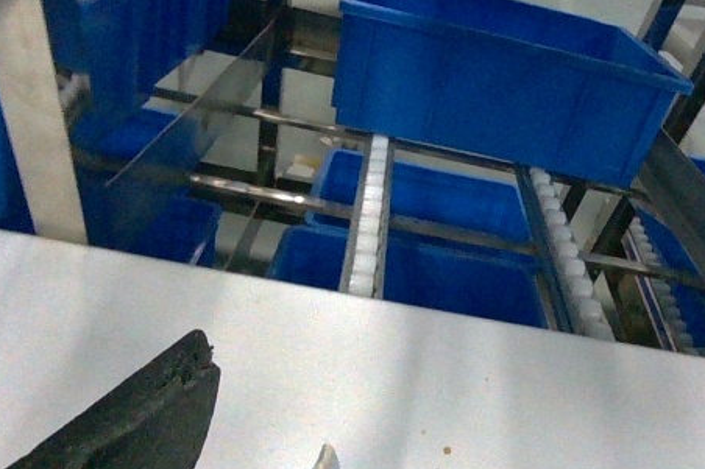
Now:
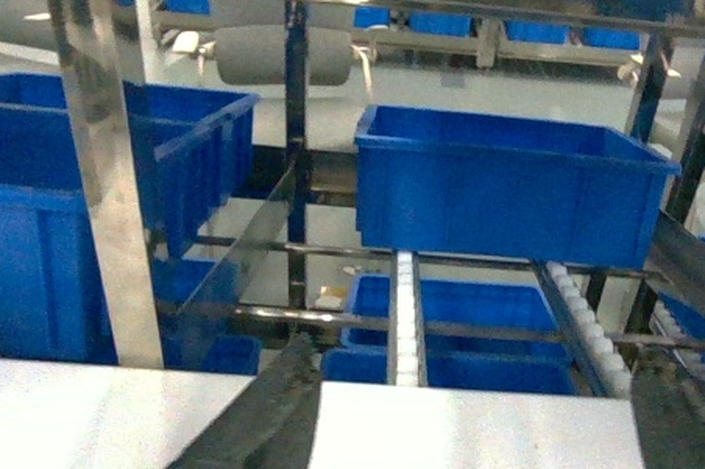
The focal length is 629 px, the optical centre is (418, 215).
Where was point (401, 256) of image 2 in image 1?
[376, 140]
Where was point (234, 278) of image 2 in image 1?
[193, 138]
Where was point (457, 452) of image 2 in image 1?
[401, 376]
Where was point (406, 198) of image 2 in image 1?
[389, 78]
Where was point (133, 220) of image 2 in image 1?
[44, 72]
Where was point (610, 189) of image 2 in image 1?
[612, 98]
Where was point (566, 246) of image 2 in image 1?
[554, 154]
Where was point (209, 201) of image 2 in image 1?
[173, 51]
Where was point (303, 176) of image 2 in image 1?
[283, 36]
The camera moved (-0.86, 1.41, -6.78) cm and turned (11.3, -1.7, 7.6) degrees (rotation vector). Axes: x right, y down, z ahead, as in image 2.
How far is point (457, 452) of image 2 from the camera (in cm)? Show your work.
In image 1: (401, 376)
Lens distortion: small
With the camera's turn undone = (401, 376) rotated by (-11.3, 1.7, -7.6) degrees = (451, 516)
Parallax in y = 516 - 452 = 64 px
Pixels from centre = 516 - 215 = 301 px
Depth = (focal length * move down - pixels from centre * move ahead) / parallax = (629 * 1.41 - 301 * (-6.78)) / 64 = (886.89 - (-2040.78)) / 64 = 2927.67 / 64 = 45.7 cm
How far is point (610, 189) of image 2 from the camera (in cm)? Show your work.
In image 1: (612, 98)
Lens distortion: small
With the camera's turn undone = (612, 98) rotated by (-11.3, 1.7, -7.6) degrees = (619, 197)
Parallax in x = 619 - 610 = 9 px, too small to triangulate
Estimated depth ≈ 90.4 cm
